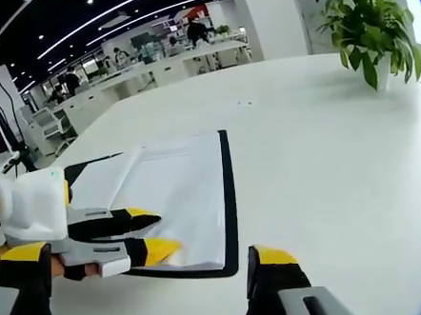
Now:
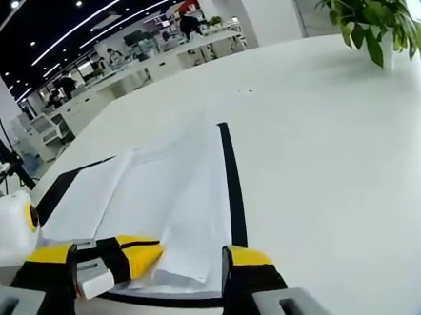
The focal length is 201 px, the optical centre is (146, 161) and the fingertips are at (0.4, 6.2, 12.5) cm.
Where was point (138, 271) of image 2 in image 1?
[153, 261]
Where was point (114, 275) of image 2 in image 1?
[131, 261]
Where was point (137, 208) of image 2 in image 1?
[144, 200]
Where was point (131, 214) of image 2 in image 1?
[139, 205]
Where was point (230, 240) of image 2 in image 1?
[224, 235]
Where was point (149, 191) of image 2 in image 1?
[155, 186]
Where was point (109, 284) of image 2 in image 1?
[126, 267]
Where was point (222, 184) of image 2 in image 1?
[219, 185]
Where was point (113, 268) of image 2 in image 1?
[131, 255]
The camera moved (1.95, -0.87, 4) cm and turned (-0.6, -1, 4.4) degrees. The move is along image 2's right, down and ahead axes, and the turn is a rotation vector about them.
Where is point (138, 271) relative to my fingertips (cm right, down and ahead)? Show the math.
In image 1: (153, 261)
Lens distortion: too large to triangulate
Depth ≈ 17.0 cm
Right of the camera ≈ -0.7 cm
Down from the camera ≈ 10.4 cm
From the fingertips = (right, down, depth) - fingertips = (-0.7, 10.4, 17.0) - (0.4, 6.2, 12.5) = (-1.1, 4.2, 4.5) cm
Would the fingertips close on that exact spot? no
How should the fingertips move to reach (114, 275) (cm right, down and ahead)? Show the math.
In image 1: (131, 261)
Lens distortion: too large to triangulate
Depth ≈ 15.3 cm
Right of the camera ≈ -2.7 cm
Down from the camera ≈ 9.9 cm
From the fingertips = (right, down, depth) - fingertips = (-2.7, 9.9, 15.3) - (0.4, 6.2, 12.5) = (-3.1, 3.7, 2.8) cm
Would the fingertips close on that exact spot? no
